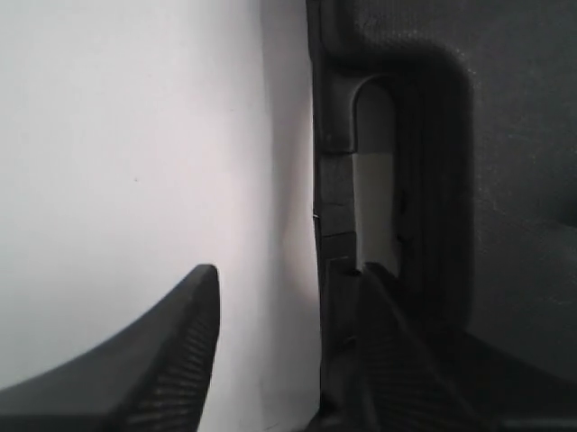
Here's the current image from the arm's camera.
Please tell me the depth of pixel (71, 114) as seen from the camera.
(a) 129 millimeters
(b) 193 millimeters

b

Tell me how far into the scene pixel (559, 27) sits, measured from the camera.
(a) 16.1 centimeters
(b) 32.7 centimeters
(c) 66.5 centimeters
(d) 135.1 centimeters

a

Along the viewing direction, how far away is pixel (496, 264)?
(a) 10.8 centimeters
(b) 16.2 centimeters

b

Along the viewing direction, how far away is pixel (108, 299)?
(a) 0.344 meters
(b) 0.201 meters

b

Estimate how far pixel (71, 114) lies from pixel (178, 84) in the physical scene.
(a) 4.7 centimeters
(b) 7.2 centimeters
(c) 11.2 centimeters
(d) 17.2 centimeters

a

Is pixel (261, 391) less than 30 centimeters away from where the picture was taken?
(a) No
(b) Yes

b

